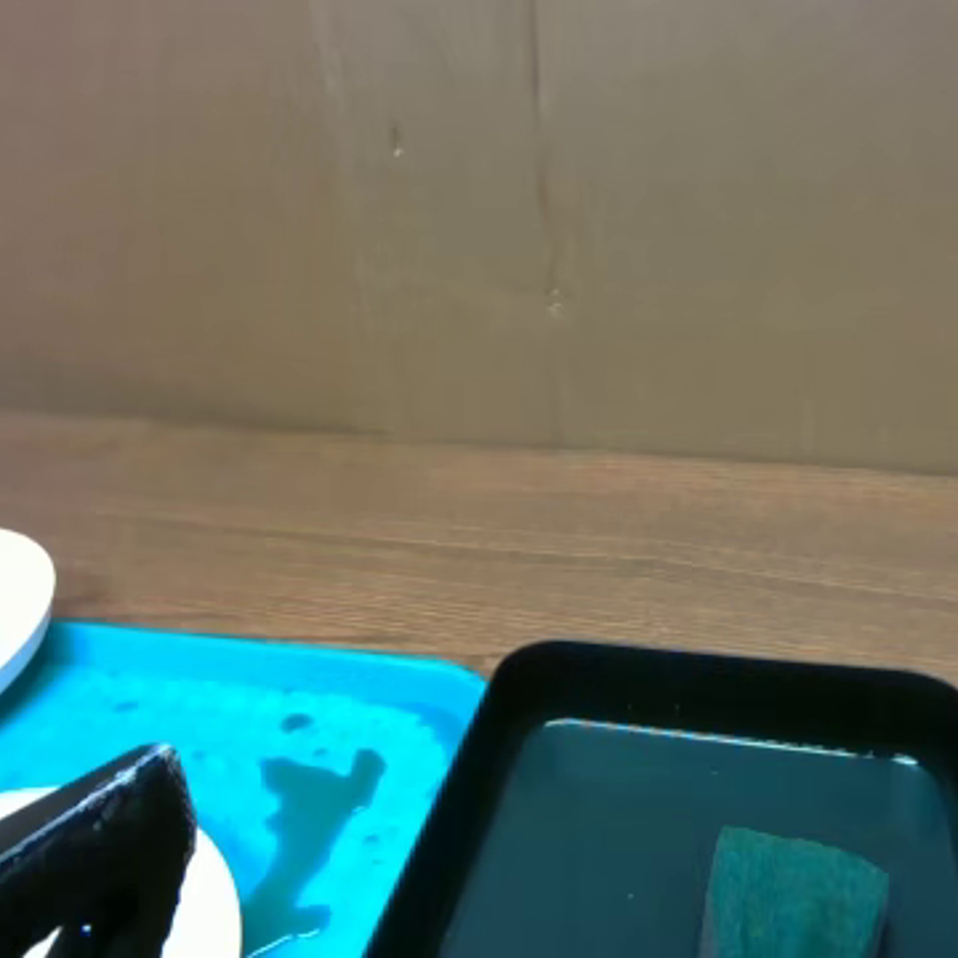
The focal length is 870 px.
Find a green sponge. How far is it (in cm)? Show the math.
Position in the image: (799, 900)
Endpoints: (709, 892), (887, 892)
Size in the image = 887 - 709 = 178 px
Actual size ~ 5.5 cm
Distance = focal length * actual size / size in the image = 870 * 5.5 / 178 = 26.9 cm
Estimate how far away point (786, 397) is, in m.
0.599
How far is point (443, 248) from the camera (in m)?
0.611
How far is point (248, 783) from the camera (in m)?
0.349
